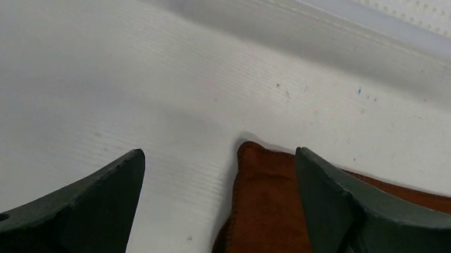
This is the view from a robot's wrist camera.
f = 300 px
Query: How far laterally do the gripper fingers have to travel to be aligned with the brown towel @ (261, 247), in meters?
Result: Right by 0.030 m
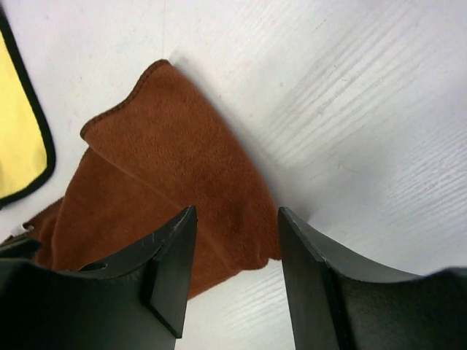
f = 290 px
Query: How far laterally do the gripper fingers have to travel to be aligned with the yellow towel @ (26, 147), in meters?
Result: Left by 0.232 m
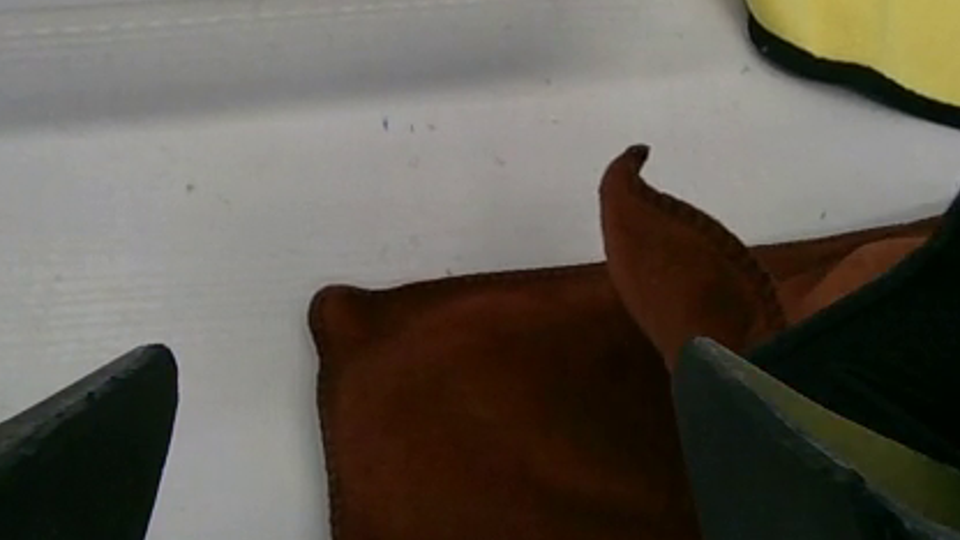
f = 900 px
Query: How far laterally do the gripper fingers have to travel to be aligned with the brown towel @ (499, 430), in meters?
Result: Right by 0.017 m
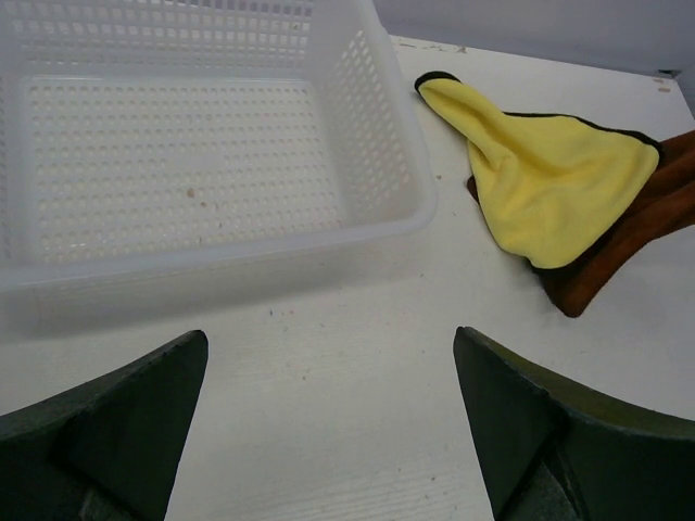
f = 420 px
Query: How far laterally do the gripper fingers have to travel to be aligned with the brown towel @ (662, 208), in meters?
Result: Right by 0.313 m
